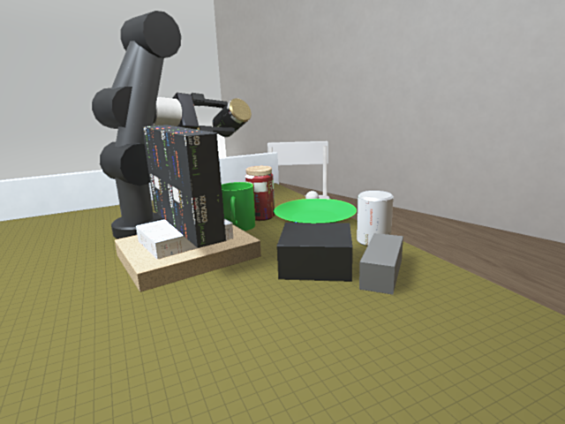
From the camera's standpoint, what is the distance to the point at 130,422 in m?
0.39

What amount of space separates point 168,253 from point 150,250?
1.69 inches

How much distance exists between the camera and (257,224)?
983mm

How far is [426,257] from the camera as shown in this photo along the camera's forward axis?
0.76 m

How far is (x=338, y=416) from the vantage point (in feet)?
1.29

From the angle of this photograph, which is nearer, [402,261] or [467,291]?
[467,291]

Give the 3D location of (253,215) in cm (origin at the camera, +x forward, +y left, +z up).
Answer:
(95.6, 7.3, -1.0)

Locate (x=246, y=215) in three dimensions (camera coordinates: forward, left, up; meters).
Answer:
(0.931, 0.089, -0.008)

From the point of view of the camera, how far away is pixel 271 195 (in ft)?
3.28

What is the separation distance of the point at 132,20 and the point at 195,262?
58.5cm

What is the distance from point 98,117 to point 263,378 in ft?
2.45

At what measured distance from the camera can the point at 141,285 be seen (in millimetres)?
658

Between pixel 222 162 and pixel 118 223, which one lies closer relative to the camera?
pixel 118 223

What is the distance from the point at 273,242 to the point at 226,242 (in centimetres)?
13.0

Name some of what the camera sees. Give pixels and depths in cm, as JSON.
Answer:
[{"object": "jar", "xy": [262, 191], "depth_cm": 98.1}, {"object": "box", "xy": [186, 181], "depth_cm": 63.3}, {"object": "block", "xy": [381, 263], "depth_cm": 61.7}]

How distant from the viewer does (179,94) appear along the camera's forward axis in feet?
3.25

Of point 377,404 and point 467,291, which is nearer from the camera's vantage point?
point 377,404

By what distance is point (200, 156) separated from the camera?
0.62 metres
